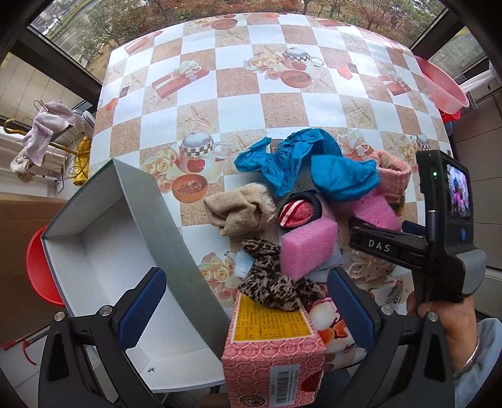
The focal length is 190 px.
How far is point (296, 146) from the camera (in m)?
0.227
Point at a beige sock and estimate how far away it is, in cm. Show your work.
Location: (241, 210)
Endpoints: (209, 220), (273, 201)
Span in the image = sqrt((273 - 209)**2 + (220 - 201)**2) = 67 px
Physical span ~ 7.7 cm
Distance = focal length * physical span / span in the image = 190 * 7.7 / 67 = 21.8 cm
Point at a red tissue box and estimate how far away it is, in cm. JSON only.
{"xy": [272, 354], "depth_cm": 11.1}
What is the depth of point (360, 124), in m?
0.250
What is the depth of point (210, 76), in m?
0.257
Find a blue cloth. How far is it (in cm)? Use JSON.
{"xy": [342, 177], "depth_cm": 18.8}
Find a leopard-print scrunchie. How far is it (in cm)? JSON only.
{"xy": [269, 276], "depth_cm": 17.3}
